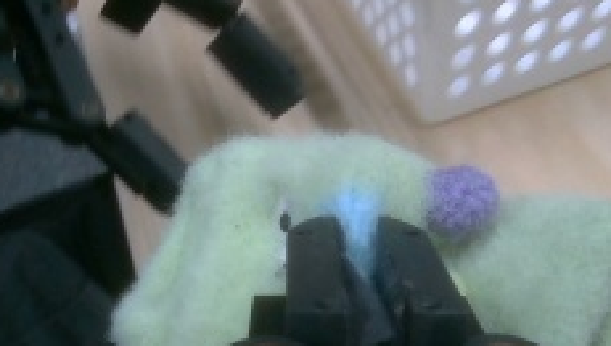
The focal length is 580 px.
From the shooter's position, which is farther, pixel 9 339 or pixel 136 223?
pixel 9 339

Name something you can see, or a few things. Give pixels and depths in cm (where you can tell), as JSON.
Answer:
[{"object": "basket wall", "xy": [583, 14], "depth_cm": 22.4}, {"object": "green cloth", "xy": [559, 265]}, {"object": "small purple pompom", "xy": [464, 199]}]

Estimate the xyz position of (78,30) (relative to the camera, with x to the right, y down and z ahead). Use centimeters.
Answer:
(-12.7, -7.9, 32.6)

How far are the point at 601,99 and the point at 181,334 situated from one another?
220mm

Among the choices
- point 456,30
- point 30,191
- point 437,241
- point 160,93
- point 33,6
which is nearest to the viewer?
point 437,241

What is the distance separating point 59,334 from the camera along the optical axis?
296 mm

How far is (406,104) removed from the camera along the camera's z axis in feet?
0.86

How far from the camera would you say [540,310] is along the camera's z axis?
0.318ft

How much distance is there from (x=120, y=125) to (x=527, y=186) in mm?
154

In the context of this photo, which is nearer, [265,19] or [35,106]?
[35,106]

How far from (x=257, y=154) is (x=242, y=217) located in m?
0.02

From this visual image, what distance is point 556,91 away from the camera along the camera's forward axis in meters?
0.25

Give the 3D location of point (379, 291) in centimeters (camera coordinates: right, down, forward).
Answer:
(1.2, 1.9, 9.1)

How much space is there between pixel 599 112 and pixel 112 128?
0.19 meters

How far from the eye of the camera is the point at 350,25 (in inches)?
11.67

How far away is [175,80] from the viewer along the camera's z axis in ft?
0.95

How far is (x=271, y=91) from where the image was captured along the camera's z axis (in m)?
0.23

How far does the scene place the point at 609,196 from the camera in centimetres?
21.8
